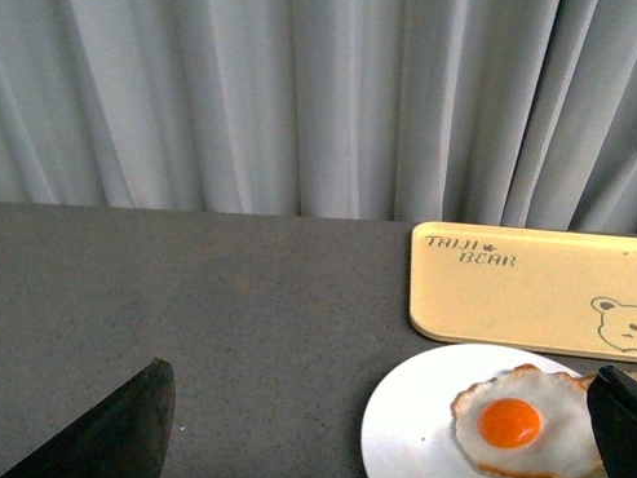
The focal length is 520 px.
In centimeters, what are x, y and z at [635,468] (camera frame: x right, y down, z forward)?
(5.3, 3.8, 8.2)

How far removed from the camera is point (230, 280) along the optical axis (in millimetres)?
578

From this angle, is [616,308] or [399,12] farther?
[399,12]

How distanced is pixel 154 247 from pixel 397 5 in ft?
1.327

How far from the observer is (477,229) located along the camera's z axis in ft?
2.189

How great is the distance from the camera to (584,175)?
2.078 feet

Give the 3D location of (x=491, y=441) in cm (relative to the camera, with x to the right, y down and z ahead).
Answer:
(12.2, 14.2, 35.0)

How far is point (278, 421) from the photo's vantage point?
39.2cm

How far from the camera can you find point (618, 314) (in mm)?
513

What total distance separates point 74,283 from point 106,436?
21.90 inches

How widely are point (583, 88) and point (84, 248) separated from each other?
618 mm

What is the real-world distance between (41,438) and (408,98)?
1.660 ft

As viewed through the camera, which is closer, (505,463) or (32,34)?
(505,463)

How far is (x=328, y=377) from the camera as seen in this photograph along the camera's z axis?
43.6 cm

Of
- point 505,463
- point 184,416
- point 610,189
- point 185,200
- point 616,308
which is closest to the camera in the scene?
point 505,463

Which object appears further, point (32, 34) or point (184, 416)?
point (32, 34)

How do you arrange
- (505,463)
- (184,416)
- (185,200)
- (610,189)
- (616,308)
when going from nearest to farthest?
(505,463) < (184,416) < (616,308) < (610,189) < (185,200)

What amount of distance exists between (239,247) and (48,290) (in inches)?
8.62

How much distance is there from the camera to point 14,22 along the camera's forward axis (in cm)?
62.1

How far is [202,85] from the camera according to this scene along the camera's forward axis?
2.025ft

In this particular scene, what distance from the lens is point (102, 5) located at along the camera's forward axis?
23.05 inches

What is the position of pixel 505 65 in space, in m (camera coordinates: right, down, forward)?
(0.209, -0.193, 0.579)

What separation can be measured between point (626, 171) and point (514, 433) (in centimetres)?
43.4
